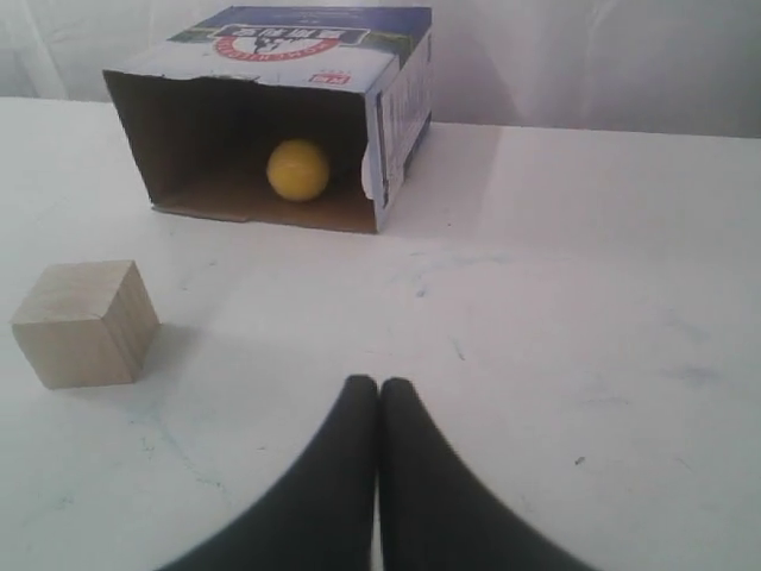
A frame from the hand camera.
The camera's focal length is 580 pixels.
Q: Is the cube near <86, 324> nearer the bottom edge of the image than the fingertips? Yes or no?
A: No
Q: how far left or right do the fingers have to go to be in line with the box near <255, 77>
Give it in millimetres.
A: 96 millimetres to the left
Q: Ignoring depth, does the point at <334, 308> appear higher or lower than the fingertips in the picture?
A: Higher
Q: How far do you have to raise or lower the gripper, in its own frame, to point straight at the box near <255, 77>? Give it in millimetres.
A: 45 millimetres up
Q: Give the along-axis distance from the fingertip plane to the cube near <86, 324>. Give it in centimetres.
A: About 23.5 centimetres
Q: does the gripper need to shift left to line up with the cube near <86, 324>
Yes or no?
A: Yes
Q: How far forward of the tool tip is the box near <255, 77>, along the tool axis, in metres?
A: About 0.401 metres
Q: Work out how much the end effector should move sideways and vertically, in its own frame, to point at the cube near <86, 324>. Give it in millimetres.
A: 181 millimetres to the left and 95 millimetres down
